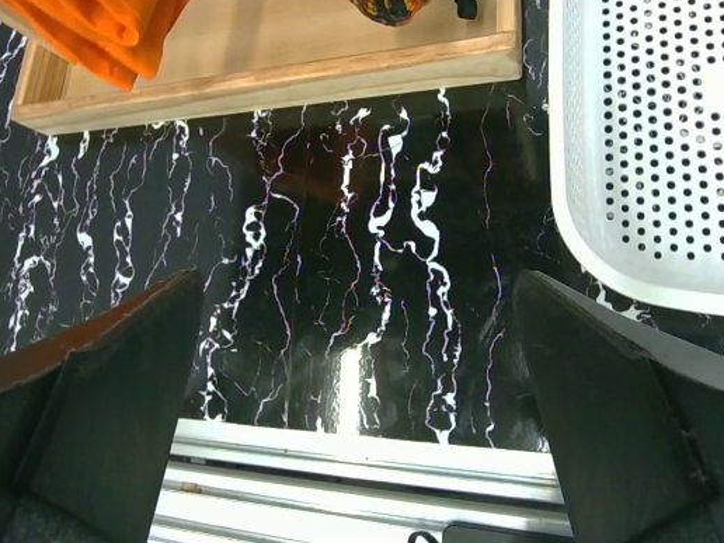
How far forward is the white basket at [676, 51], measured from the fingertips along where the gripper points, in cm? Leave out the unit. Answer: 29.9
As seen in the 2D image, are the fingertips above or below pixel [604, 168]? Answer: Below
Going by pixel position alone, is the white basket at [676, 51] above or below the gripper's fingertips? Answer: Above
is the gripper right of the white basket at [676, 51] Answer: Nope
